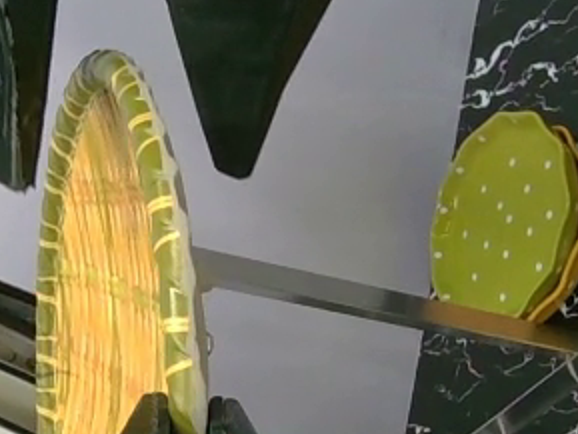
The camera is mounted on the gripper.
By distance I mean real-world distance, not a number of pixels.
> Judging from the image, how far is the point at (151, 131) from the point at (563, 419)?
I'd say 22.2 in.
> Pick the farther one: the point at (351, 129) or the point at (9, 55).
The point at (351, 129) is the more distant one.
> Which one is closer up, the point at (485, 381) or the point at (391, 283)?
The point at (485, 381) is closer to the camera.
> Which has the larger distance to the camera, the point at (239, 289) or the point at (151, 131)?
The point at (239, 289), it's more distant.
